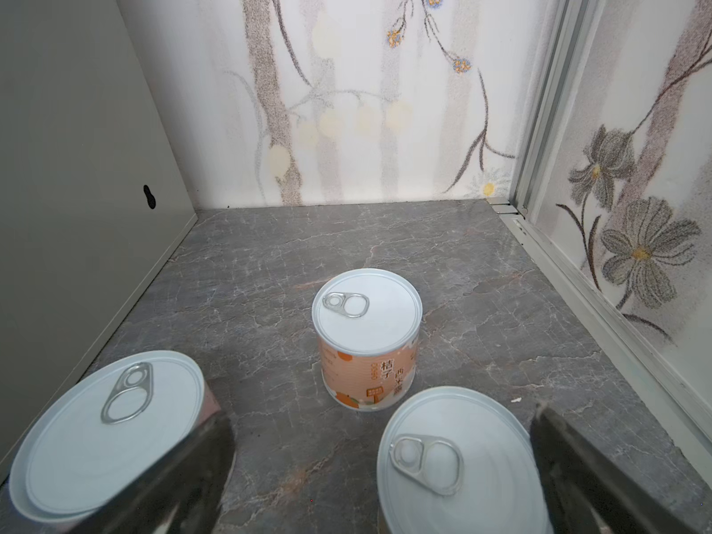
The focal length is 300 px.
the spot at pixel (348,379) vs the spot at pixel (634,491) nearer: the spot at pixel (634,491)
farther object (the spot at pixel (678,220) | the spot at pixel (78,483)): the spot at pixel (678,220)
range the spot at pixel (634,491) to the spot at pixel (695,405): 12.4 inches
camera depth of the spot at pixel (238,312): 11.8 inches
